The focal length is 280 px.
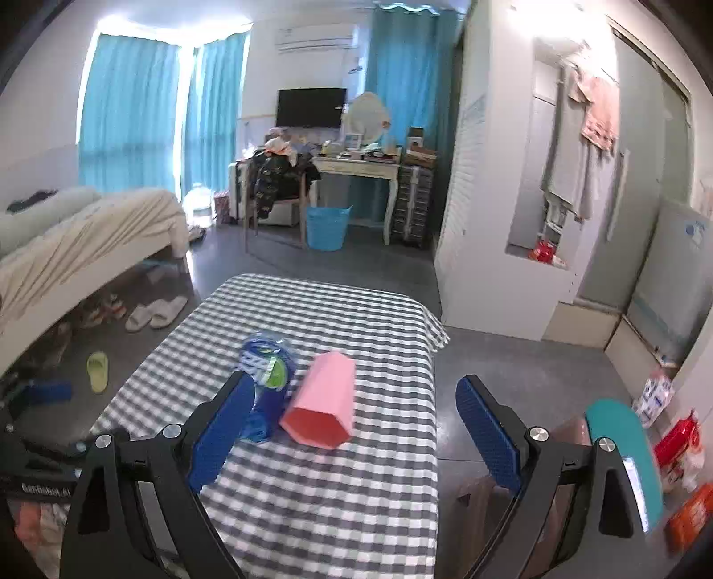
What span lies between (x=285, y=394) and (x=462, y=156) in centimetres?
167.4

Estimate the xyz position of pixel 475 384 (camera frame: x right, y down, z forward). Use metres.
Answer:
(0.046, 0.033, 0.094)

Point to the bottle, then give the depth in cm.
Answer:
(265,379), 24.3 cm

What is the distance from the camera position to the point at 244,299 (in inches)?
18.63

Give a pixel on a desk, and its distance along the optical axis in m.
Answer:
(357,167), 2.102 m

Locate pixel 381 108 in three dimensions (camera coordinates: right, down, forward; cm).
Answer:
(23.7, -175.5, 209.5)

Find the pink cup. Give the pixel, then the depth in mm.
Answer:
[323,401], 232 mm

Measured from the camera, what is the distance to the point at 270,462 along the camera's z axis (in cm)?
22.6

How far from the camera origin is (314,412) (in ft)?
0.72

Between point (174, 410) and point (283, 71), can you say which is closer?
point (174, 410)

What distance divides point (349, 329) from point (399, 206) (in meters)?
2.01

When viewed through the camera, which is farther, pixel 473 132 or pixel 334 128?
pixel 334 128

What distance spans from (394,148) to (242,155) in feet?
5.66

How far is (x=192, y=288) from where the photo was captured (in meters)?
1.45

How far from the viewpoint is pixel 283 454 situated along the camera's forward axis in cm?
23.7

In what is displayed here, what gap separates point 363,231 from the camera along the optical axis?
2581 mm

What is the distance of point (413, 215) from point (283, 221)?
123.2cm

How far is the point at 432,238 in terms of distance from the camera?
235.1cm

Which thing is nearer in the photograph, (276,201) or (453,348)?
(453,348)

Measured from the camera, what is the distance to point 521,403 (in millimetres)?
914
